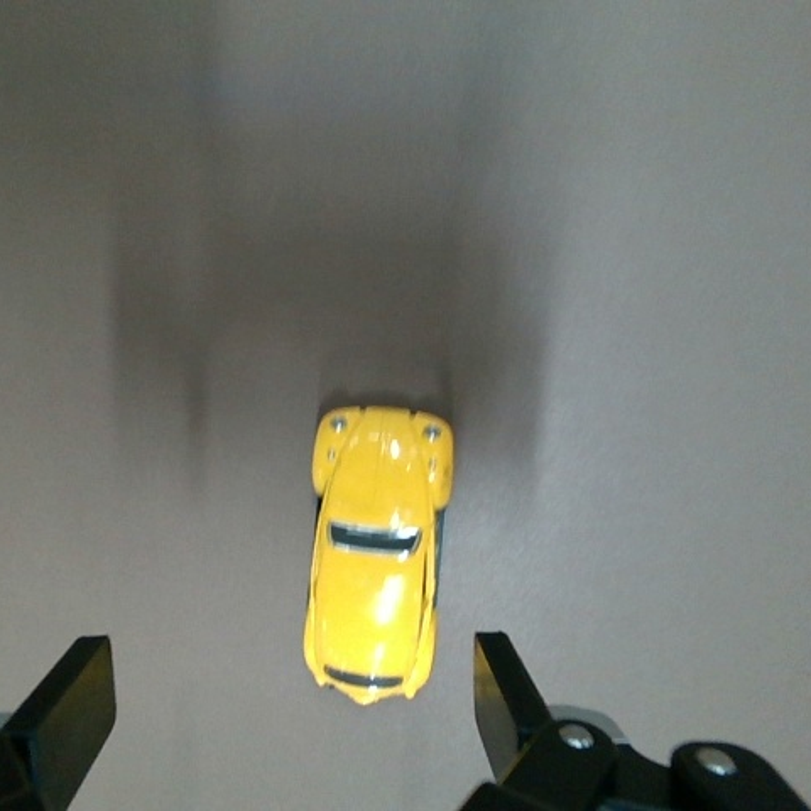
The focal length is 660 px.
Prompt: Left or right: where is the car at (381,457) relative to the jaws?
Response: Right

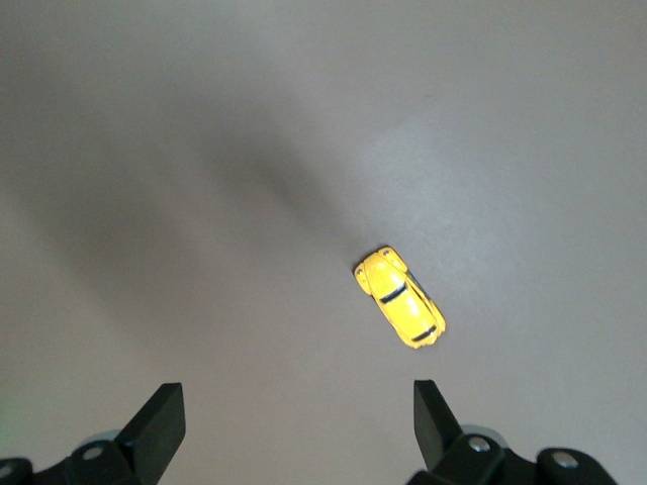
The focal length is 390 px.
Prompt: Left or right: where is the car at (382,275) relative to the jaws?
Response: Right

